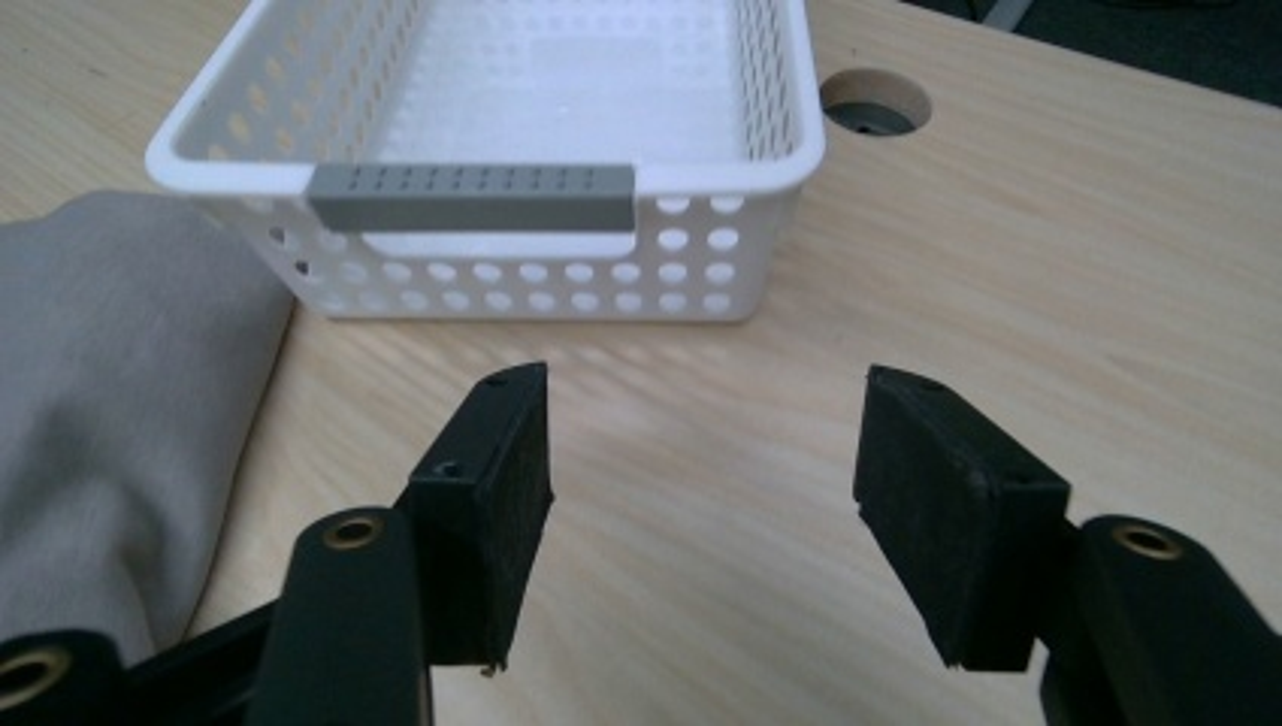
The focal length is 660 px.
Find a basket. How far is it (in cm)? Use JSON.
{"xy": [639, 98], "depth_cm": 28.9}
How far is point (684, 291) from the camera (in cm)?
20.1
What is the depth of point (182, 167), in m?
0.17
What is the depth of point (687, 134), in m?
0.28
